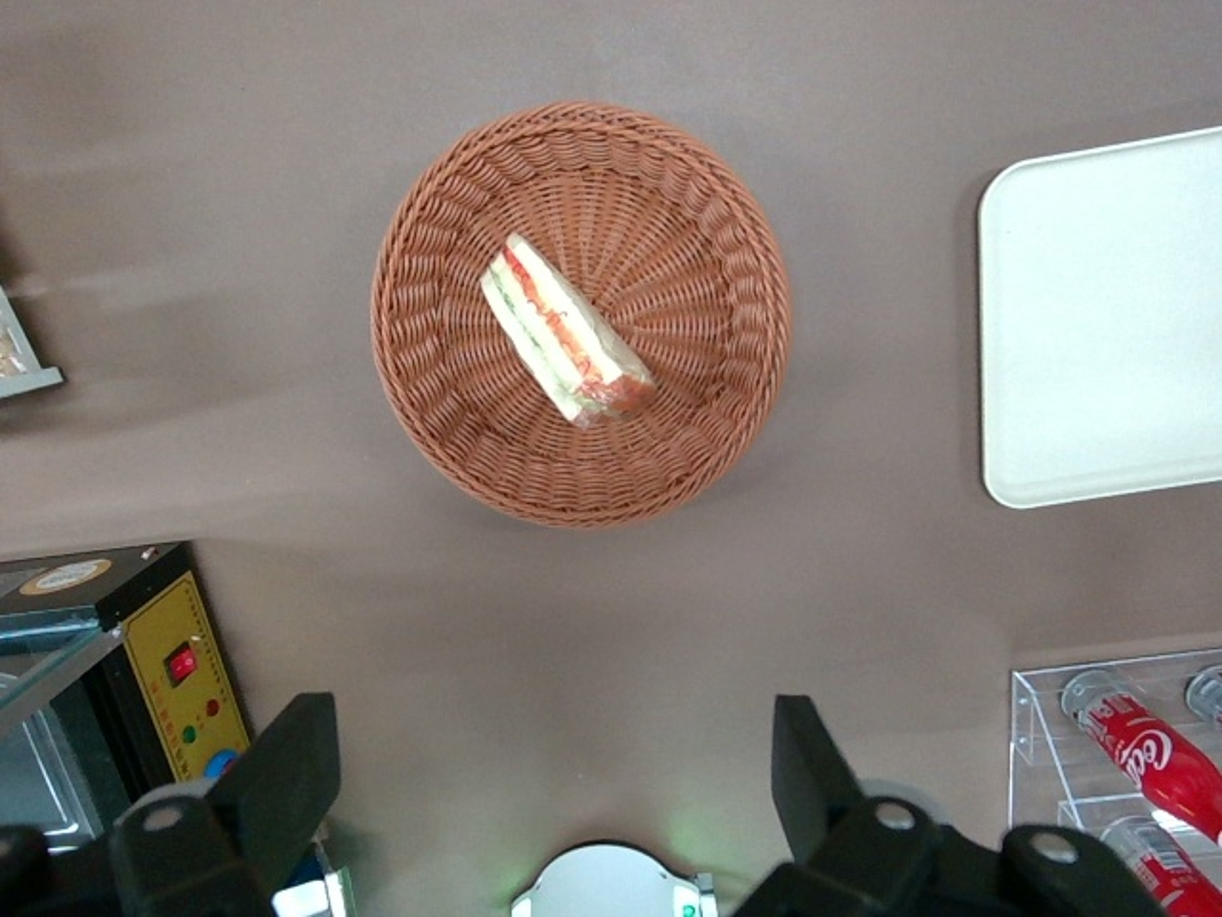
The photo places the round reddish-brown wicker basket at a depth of 56.7 cm.
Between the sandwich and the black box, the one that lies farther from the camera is the black box.
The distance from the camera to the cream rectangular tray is 55.9 cm.
